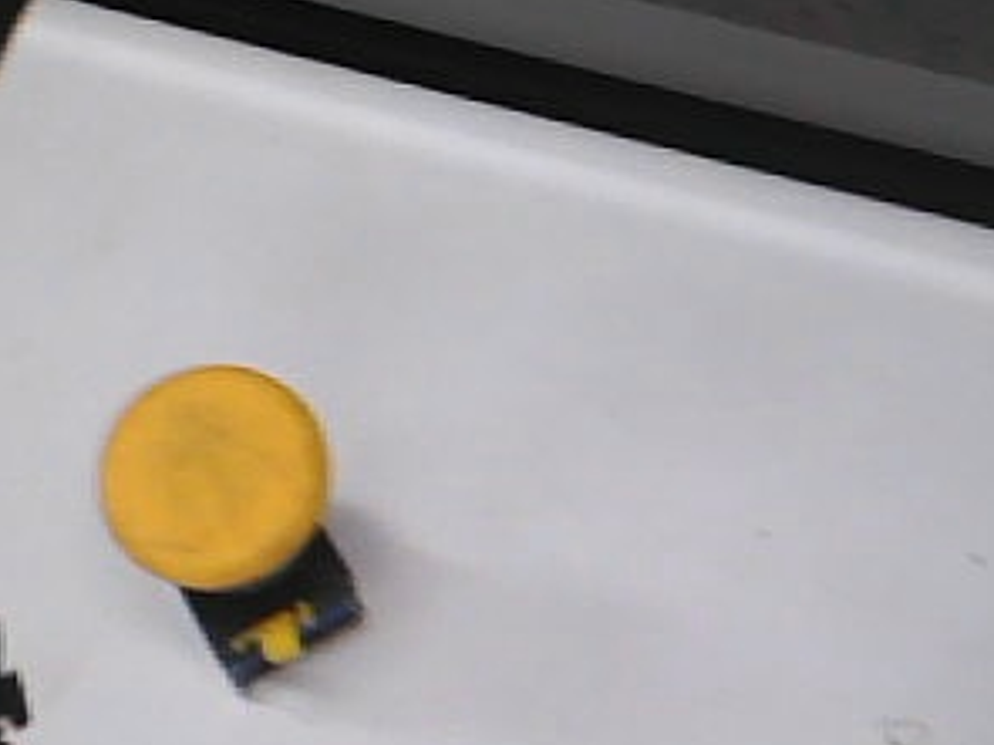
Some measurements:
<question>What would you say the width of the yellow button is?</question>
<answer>37mm</answer>
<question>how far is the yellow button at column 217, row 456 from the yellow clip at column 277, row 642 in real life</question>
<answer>44mm</answer>
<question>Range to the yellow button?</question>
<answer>271mm</answer>
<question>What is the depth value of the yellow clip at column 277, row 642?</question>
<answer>296mm</answer>
